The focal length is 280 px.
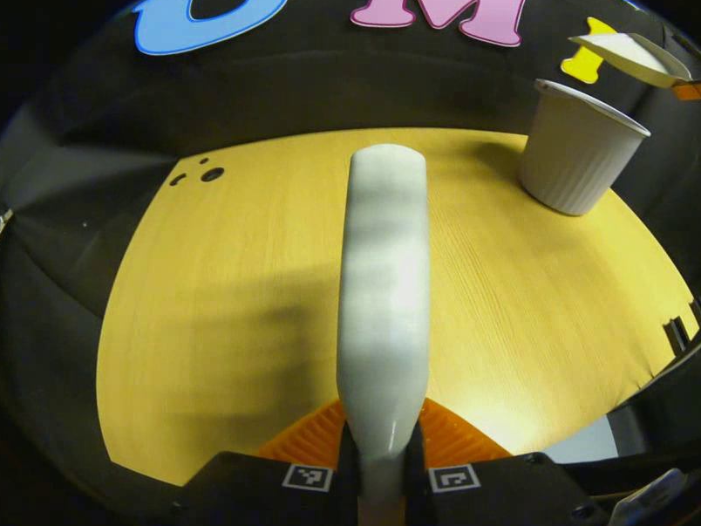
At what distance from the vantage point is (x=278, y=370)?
0.853ft

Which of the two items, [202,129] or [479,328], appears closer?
[479,328]

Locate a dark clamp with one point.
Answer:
(677, 333)

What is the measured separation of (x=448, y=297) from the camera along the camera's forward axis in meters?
0.303

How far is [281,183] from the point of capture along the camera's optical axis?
0.472 meters

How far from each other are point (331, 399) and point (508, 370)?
7.28 inches

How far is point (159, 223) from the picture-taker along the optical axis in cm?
43.5

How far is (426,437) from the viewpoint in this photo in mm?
91

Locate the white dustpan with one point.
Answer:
(632, 57)

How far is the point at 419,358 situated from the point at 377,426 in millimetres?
36

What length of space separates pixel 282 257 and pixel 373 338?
0.277 m

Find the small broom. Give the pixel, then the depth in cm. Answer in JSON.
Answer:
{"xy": [384, 284], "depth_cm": 10.8}

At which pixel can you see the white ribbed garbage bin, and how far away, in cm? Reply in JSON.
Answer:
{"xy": [578, 159], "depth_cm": 30.1}

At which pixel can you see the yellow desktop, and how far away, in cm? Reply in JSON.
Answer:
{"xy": [245, 302], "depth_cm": 31.5}

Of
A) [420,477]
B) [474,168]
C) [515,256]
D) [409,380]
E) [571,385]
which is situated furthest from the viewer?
[474,168]

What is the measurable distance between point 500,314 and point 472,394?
11.3 centimetres

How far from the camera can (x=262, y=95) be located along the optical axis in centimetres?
47.1

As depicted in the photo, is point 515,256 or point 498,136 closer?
point 515,256

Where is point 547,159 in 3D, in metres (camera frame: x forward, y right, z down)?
(0.354, 0.324, -0.206)

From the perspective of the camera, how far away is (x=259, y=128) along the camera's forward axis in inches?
22.04

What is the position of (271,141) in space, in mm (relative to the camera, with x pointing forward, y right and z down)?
(600, -198, -331)

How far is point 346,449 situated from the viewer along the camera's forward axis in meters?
0.085
